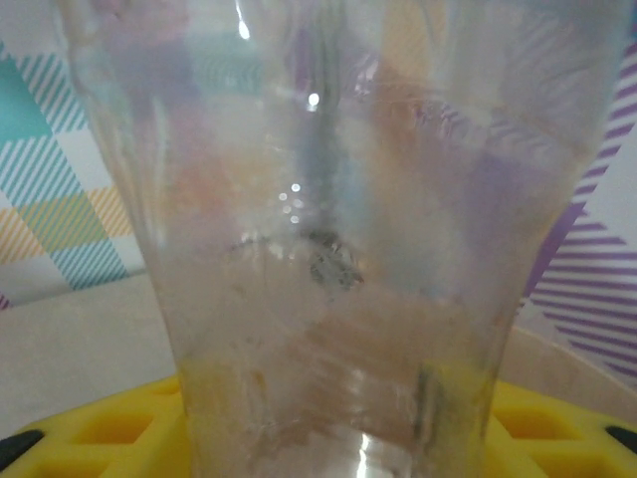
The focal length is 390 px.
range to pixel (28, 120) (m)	0.449
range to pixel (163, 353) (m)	0.539
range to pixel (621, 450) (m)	0.057
